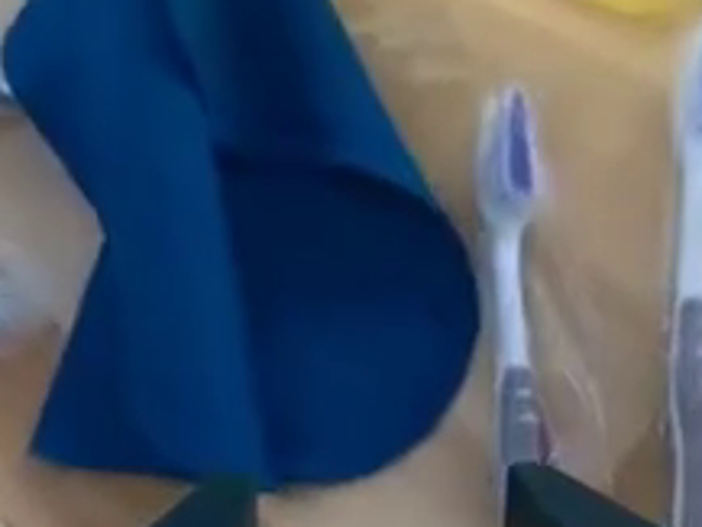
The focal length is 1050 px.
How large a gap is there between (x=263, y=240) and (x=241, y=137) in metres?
0.024

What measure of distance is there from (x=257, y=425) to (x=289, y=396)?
0.014m

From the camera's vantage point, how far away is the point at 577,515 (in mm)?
90

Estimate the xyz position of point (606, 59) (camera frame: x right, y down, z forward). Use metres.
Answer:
(0.060, -0.048, 0.254)

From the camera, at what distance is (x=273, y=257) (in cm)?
24.0

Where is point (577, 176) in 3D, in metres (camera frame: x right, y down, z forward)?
(0.051, -0.019, 0.241)

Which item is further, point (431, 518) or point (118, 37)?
point (118, 37)

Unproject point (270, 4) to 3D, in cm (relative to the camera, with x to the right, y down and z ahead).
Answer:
(-1.9, -6.1, 25.0)

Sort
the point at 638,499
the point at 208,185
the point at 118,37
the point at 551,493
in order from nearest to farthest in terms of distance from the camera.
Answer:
the point at 551,493 → the point at 638,499 → the point at 208,185 → the point at 118,37

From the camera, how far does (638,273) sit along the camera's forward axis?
22.6cm

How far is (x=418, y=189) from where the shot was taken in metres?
0.234

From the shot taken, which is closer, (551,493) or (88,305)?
(551,493)

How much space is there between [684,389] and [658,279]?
0.026m

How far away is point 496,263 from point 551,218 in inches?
0.64

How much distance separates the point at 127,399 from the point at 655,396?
11.7 cm

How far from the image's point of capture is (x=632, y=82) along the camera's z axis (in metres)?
0.249

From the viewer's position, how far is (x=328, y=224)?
240 mm

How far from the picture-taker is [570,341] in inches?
8.77

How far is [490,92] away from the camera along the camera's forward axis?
260 millimetres

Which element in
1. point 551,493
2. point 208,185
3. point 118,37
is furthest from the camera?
point 118,37

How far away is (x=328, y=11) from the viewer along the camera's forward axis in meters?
0.252

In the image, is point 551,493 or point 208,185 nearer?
point 551,493

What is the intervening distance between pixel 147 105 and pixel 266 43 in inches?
1.24
